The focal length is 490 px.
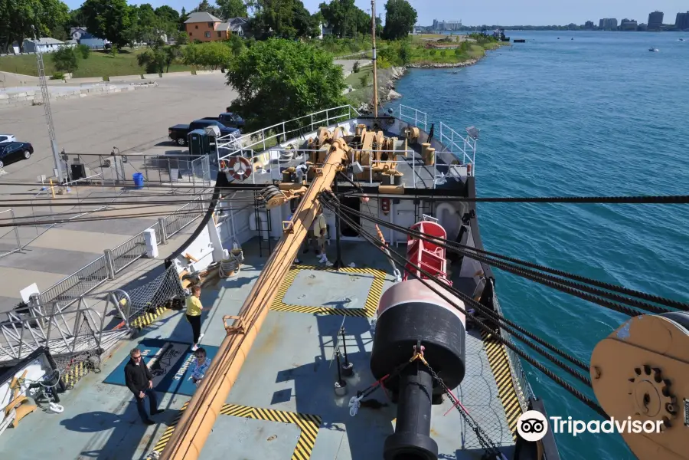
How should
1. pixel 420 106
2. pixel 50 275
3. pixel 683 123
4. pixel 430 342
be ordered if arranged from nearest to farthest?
pixel 430 342, pixel 50 275, pixel 683 123, pixel 420 106

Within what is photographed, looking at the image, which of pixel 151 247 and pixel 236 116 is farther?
pixel 236 116

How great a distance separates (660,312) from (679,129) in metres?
52.8

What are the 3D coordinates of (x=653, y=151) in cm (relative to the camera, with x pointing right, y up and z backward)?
(2551, 648, -4053)

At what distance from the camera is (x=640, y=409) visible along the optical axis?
322 cm

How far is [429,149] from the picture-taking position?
658 inches

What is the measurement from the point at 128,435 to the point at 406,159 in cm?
1320

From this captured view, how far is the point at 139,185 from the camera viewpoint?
29.1 m

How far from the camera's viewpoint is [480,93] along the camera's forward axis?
72438 millimetres

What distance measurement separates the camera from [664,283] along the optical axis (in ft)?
69.9

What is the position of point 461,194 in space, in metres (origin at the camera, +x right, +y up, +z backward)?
(3.42, 1.04, -14.36)

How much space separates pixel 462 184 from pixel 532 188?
67.6ft

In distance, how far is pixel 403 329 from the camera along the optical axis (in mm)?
8656

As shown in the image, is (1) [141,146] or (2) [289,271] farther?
(1) [141,146]

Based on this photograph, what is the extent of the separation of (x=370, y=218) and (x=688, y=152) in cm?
4131

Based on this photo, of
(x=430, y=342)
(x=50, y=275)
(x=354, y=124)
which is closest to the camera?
(x=430, y=342)

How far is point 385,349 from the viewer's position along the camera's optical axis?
864 centimetres

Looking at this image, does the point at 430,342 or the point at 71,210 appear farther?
the point at 71,210

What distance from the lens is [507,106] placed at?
6109 centimetres

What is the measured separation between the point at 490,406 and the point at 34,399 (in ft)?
28.8

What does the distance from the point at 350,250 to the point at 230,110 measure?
27791 millimetres

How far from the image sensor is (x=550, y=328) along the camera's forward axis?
18453 millimetres

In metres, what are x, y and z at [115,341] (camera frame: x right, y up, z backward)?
(-5.19, -2.53, -11.15)
